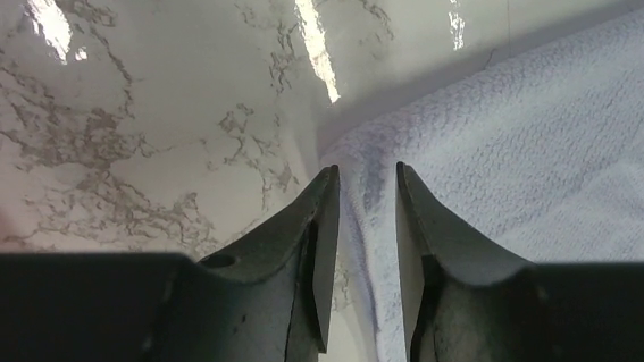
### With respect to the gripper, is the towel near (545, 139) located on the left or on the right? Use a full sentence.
To reach the towel near (545, 139), the hand has to go right.

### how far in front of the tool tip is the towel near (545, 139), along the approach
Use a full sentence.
Along the tool axis, the towel near (545, 139) sits beyond the tool tip by 52 mm.

